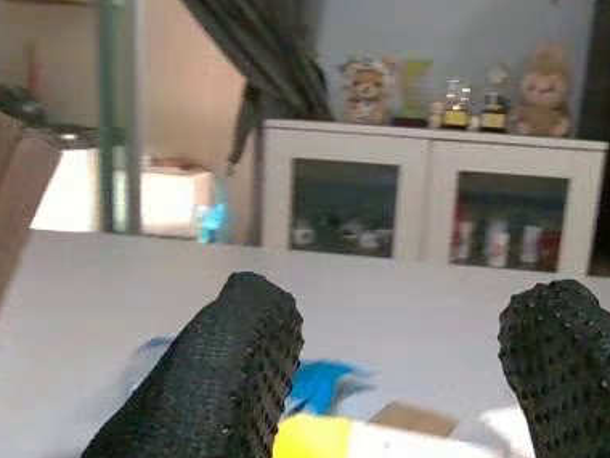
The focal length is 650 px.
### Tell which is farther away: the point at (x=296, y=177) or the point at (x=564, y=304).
The point at (x=296, y=177) is the farther one.

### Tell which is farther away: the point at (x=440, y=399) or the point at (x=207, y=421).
The point at (x=440, y=399) is the farther one.

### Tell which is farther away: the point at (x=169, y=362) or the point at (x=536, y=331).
The point at (x=536, y=331) is the farther one.

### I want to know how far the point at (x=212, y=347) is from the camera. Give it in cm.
I'd estimate 7.4 cm.

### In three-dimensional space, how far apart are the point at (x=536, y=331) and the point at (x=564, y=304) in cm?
Estimated: 0.6 cm.

